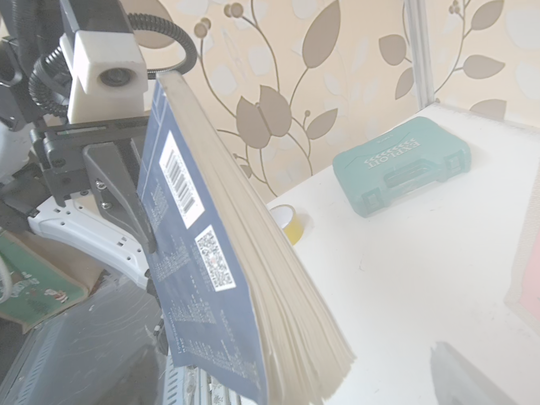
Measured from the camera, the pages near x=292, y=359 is 4.7 inches away.
